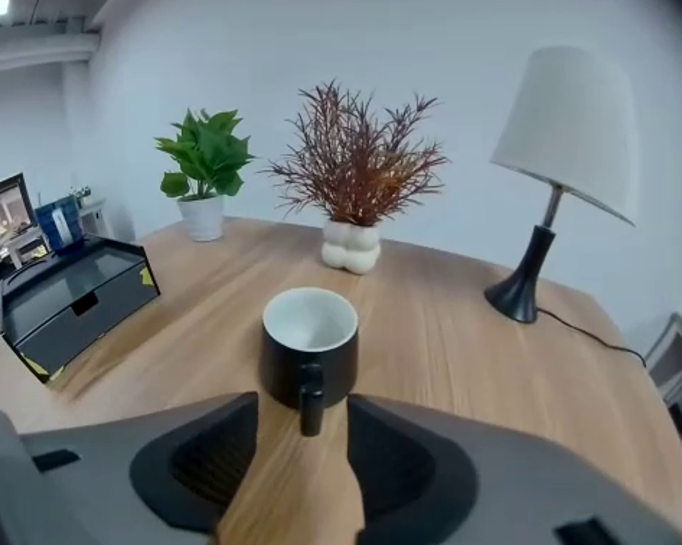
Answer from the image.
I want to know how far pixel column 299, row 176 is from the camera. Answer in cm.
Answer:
About 31.0 cm from the camera.
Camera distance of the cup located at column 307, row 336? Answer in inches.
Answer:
Roughly 7.7 in.
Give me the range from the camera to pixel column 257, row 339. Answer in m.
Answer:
I'd estimate 0.208 m.
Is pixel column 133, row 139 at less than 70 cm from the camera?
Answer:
no
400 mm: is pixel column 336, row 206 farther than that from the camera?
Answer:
no
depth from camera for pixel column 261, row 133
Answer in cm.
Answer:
That's 94.4 cm.
